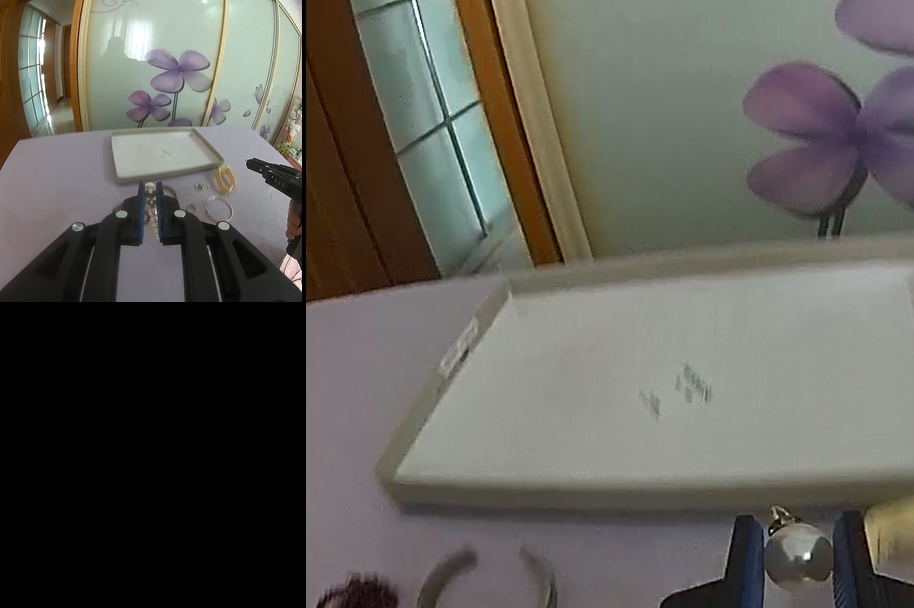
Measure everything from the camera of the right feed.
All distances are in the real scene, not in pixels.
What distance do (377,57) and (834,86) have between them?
1.794 metres

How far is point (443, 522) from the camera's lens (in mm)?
320

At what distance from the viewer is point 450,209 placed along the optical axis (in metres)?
2.429

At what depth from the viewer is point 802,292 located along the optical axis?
388mm

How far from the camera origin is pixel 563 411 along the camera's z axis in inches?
14.45

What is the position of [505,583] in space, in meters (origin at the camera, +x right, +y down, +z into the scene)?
(-0.052, 0.120, 0.276)

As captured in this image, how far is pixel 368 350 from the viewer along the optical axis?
51.5 cm

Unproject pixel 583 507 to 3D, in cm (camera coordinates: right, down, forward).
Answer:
(-1.4, 8.9, 28.7)

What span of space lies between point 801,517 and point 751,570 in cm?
17.0

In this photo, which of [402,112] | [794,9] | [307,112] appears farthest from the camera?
[402,112]

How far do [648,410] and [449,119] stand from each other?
2341mm

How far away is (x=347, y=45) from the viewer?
1744 mm

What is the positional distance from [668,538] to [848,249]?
21.6 cm

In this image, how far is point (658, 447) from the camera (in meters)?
0.320

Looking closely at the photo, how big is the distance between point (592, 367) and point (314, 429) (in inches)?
8.54

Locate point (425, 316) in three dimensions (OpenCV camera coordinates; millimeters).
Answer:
(-153, 7, 530)

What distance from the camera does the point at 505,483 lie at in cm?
29.3

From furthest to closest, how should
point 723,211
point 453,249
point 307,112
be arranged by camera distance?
point 453,249, point 307,112, point 723,211

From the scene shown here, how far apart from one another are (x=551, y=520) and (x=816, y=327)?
0.181 m

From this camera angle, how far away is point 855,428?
0.944 feet

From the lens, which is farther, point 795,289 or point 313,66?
point 313,66

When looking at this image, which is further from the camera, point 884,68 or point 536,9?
point 536,9

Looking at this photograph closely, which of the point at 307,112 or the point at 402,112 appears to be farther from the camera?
the point at 402,112
